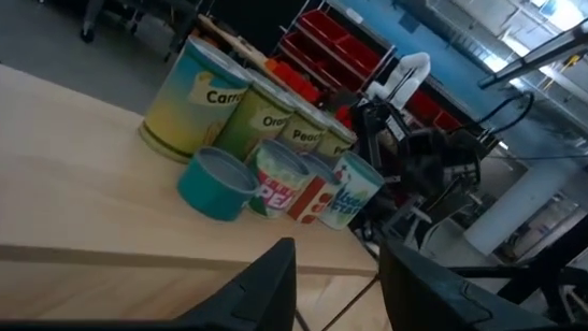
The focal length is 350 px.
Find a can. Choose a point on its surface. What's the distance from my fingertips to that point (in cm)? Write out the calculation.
Where the fingertips would meet: at (343, 257), depth ≈ 11.0 cm
Can: at (202, 90), depth ≈ 29.8 cm
Ahead = object depth - fingertip depth = 29.8 - 11.0 = 18.8 cm
Right of the fingertips ≈ -10.3 cm
Down from the fingertips ≈ -11.0 cm
Straight-line distance = √(ahead² + right² + down²) = √(18.8² + (-10.3)² + (-11.0)²) = 24.1 cm
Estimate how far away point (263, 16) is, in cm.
426.0
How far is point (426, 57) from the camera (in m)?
2.838
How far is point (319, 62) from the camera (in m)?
4.294
